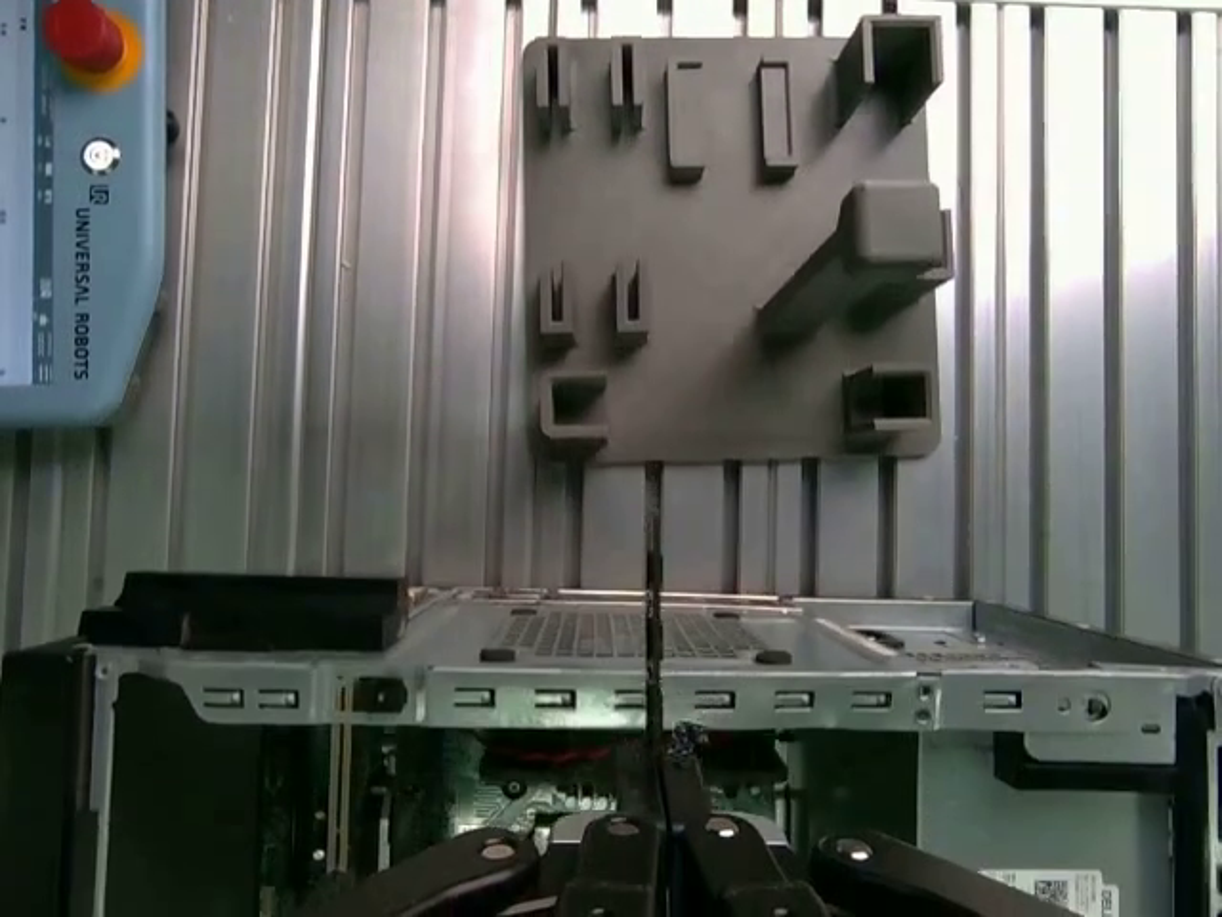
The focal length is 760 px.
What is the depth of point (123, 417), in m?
0.375
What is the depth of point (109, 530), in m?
0.374
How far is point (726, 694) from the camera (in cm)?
20.8
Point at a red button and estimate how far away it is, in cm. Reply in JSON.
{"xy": [83, 37], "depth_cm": 32.6}
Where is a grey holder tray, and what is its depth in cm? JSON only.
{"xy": [739, 256], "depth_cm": 38.1}
